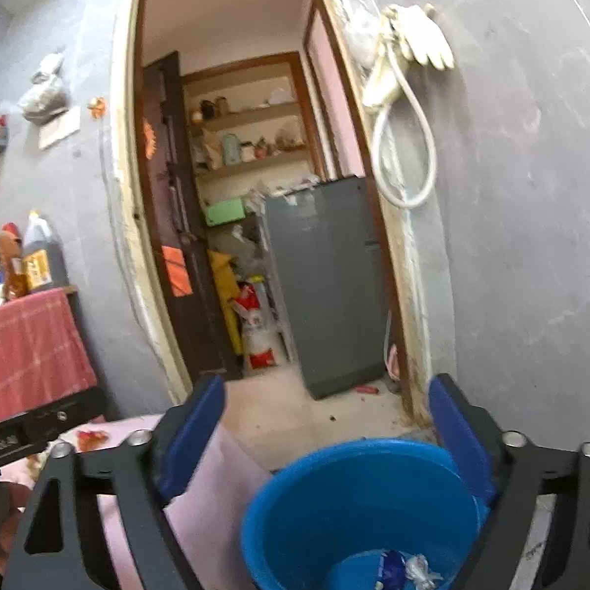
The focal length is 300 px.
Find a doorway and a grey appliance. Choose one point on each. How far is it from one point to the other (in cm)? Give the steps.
Doorway: pixel (247, 212), depth ≈ 179.7 cm
Grey appliance: pixel (331, 281), depth ≈ 116.8 cm
Difference across the image ≈ 67.7 cm
Depth difference = 179.7 − 116.8 = 62.9 cm
Total distance = √(difference across the image² + depth difference²) = √(67.7² + 62.9²) = 92.4 cm
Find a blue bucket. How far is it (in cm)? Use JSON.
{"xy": [365, 478], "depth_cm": 36.9}
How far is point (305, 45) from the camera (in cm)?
160.9
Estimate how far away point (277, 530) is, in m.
0.28
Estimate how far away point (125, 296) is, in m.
0.70
